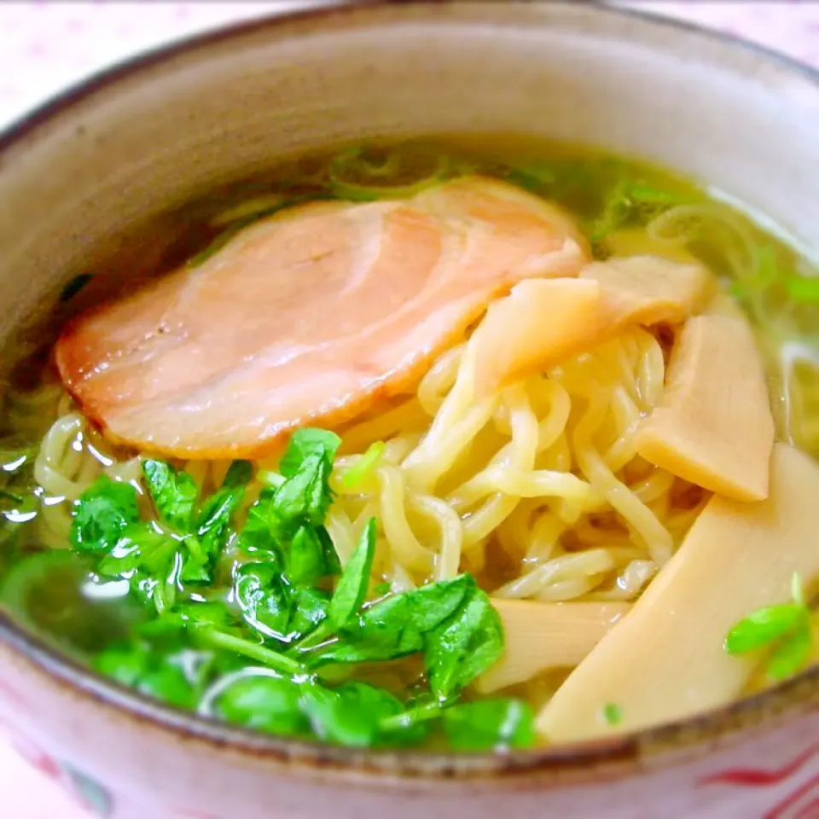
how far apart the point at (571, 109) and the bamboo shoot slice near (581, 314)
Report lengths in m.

0.065 m

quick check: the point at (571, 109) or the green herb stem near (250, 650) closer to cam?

the green herb stem near (250, 650)

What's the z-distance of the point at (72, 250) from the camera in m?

0.252 m

